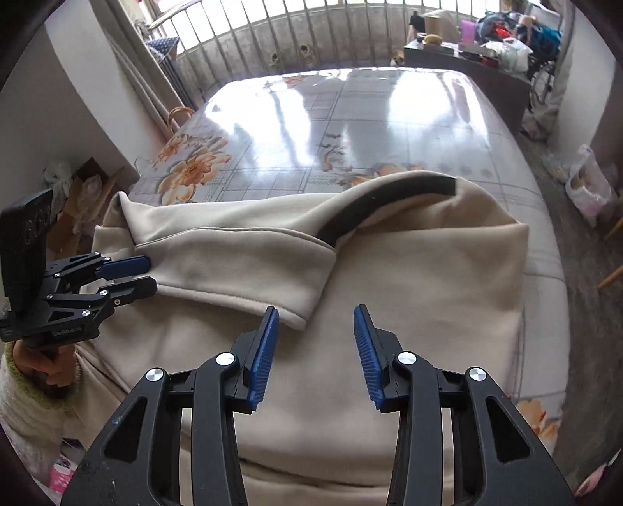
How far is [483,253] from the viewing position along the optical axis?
134 mm

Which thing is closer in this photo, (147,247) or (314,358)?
(314,358)

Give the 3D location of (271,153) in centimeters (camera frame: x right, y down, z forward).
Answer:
(-5.3, -11.4, 25.0)

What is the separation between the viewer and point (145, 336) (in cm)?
15.3

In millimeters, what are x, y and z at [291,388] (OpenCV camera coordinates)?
(-15, 76, 121)

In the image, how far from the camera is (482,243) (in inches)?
5.40

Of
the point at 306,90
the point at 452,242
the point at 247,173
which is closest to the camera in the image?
the point at 452,242

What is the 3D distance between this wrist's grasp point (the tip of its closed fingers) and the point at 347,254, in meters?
0.046

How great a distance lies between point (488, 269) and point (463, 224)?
3.8 centimetres

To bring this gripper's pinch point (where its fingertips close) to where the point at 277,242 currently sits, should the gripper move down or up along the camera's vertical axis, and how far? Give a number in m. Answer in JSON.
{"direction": "up", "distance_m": 0.044}

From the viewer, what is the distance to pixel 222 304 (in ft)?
0.468

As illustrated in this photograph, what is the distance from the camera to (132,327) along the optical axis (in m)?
0.158

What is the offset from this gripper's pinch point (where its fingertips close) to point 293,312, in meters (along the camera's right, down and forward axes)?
(-0.015, -0.005, 0.001)

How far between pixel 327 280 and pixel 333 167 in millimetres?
126

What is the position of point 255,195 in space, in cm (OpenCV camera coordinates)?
(-6.1, -5.8, 22.2)

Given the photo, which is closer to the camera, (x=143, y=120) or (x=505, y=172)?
(x=505, y=172)

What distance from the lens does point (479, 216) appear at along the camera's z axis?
5.75 inches

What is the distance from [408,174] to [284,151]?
0.496 ft

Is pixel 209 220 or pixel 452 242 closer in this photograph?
pixel 452 242

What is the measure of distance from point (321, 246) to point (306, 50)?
202.2 centimetres

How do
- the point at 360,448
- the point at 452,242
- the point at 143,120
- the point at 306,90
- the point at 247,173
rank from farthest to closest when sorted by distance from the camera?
the point at 143,120 > the point at 306,90 > the point at 247,173 > the point at 452,242 > the point at 360,448

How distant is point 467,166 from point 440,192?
0.262 ft

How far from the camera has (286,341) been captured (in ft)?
0.445

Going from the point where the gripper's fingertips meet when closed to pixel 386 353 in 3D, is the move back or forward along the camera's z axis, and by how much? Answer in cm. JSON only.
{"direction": "back", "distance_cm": 4.9}

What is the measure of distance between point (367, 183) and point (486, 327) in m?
0.119

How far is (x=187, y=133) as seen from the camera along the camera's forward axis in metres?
0.341

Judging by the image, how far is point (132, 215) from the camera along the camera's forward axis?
0.207m
